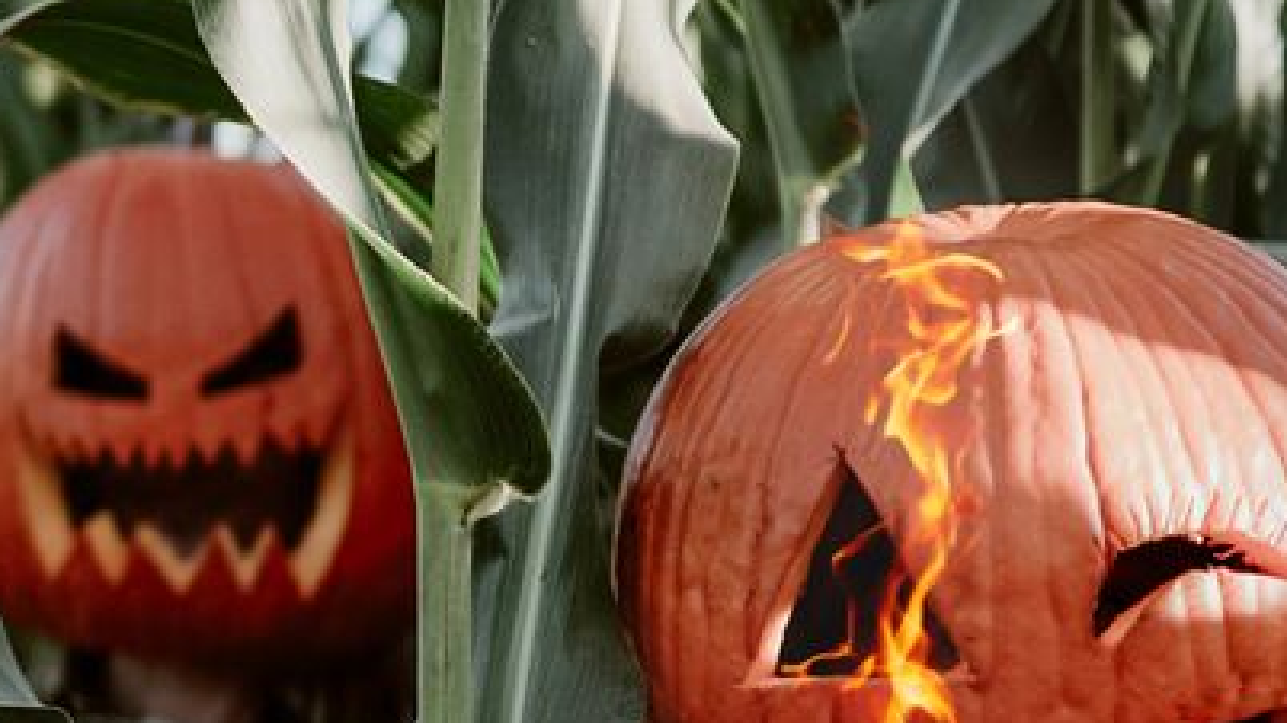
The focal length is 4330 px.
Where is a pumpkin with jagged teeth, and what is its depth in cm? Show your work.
Position in the image: (180, 417)
Edges: (65, 167), (289, 667)
Size in the image = √((289 − 65)² + (667 − 167)²) = 548 px
Actual size ≈ 31.4 cm
Distance from the camera = focal length × actual size / size in the image = 4330 × 31.4 / 548 = 248.1 cm
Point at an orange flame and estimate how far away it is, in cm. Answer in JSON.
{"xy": [926, 523], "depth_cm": 169.7}
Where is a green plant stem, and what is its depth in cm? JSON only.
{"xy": [453, 523], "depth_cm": 174.2}
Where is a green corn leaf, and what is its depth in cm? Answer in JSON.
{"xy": [571, 318], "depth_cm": 181.4}
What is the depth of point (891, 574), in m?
1.708
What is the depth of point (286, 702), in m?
2.621
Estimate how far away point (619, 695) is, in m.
1.779
